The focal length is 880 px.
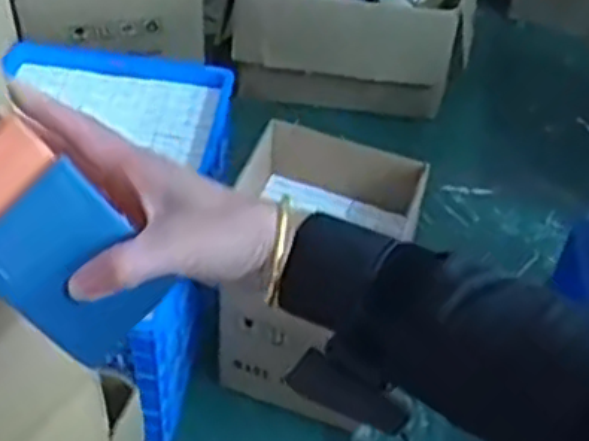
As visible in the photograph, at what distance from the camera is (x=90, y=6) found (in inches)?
83.99

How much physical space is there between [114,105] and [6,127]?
140.1 cm

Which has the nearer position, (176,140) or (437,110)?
(176,140)

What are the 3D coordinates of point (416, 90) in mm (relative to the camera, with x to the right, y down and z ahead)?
(320, -342, 2322)

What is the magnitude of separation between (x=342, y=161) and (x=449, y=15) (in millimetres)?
797

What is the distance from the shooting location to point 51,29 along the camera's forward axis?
2174 millimetres

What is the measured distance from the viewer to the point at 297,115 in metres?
2.364

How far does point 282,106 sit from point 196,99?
613 millimetres

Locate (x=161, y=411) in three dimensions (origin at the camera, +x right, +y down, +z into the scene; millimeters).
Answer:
(-240, 346, 1583)

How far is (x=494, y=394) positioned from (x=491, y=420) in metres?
0.016

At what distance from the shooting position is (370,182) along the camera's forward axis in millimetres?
1586

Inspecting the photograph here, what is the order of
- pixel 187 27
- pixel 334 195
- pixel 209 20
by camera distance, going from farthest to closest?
pixel 209 20
pixel 187 27
pixel 334 195

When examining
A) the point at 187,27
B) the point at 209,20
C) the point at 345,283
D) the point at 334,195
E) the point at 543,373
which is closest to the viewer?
the point at 543,373

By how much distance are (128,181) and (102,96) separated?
139.0cm

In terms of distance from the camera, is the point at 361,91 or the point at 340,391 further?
the point at 361,91

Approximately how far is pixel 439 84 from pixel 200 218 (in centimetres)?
192.7

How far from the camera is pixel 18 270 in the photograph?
0.445 meters

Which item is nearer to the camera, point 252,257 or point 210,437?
point 252,257

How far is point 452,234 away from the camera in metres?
2.074

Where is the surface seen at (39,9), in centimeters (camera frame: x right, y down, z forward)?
(-62.1, -51.4, 212.8)

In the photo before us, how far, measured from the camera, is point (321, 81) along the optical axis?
231.2cm

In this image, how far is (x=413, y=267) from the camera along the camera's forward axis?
46.9 centimetres

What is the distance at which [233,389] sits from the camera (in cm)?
168.6
